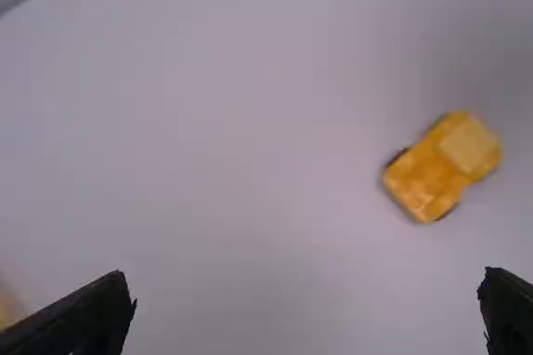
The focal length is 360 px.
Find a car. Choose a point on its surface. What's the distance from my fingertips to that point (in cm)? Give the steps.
Where the fingertips would meet: pixel (306, 290), depth ≈ 9.5 cm
Car: pixel (436, 169), depth ≈ 28.9 cm
Ahead = object depth - fingertip depth = 28.9 - 9.5 = 19.4 cm
Right of the fingertips ≈ 10.5 cm
Down from the fingertips ≈ -2.6 cm
Distance = √(ahead² + right² + down²) = √(19.4² + 10.5² + (-2.6)²) = 22.2 cm
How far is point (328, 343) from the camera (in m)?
0.28
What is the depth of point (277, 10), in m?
0.35
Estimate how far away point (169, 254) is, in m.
0.29
